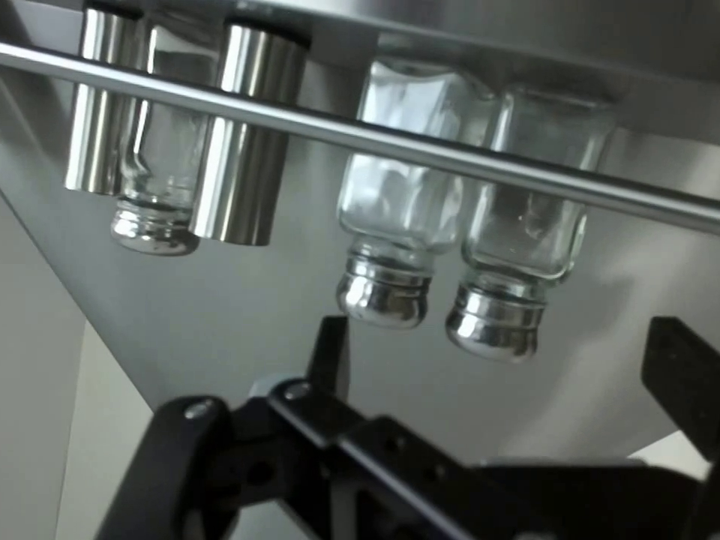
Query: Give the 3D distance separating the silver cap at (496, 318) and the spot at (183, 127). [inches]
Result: Close to 5.8 in.
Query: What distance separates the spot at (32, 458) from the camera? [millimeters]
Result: That's 756 mm.
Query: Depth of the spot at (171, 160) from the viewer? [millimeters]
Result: The depth is 236 mm.
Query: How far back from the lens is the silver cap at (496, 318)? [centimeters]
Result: Depth: 19.5 cm.
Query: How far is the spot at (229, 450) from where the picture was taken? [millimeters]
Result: Estimated at 109 mm.
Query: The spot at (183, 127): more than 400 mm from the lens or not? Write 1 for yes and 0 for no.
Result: 0
